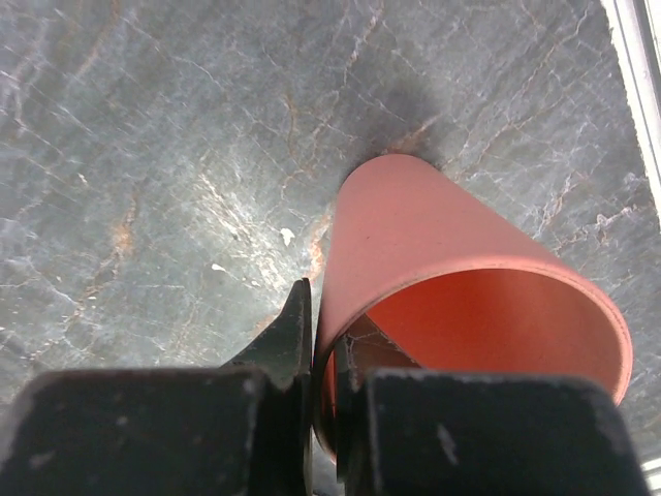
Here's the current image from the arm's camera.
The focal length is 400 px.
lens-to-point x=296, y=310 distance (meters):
0.112
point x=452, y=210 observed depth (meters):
0.120
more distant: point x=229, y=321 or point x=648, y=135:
point x=229, y=321
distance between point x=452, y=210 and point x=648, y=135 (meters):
0.159
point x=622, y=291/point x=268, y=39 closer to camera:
point x=268, y=39
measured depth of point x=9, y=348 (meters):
0.273
